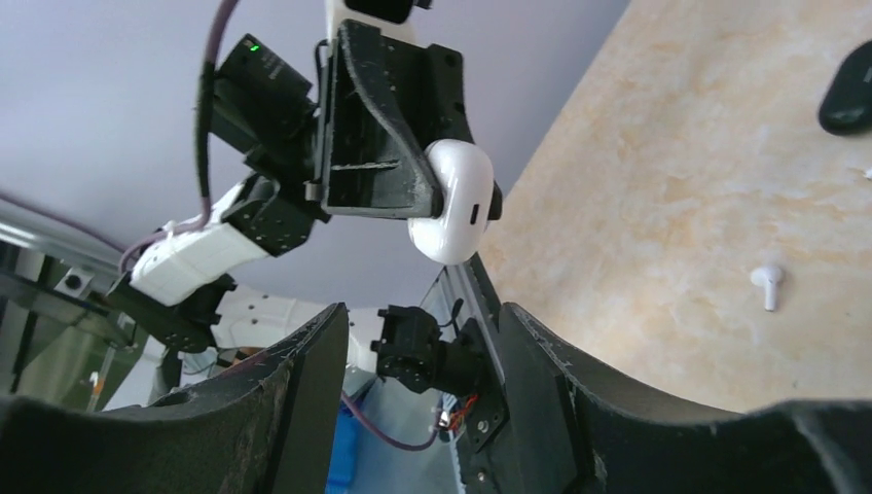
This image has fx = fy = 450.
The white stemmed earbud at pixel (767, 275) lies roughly 27.1 cm from the fingertips.
